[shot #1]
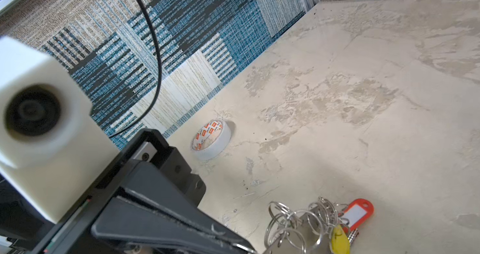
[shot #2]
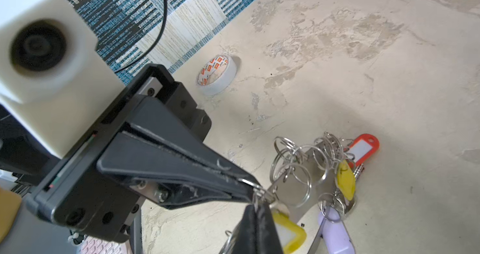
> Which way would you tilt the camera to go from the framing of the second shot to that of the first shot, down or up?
up
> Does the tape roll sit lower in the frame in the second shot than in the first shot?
no
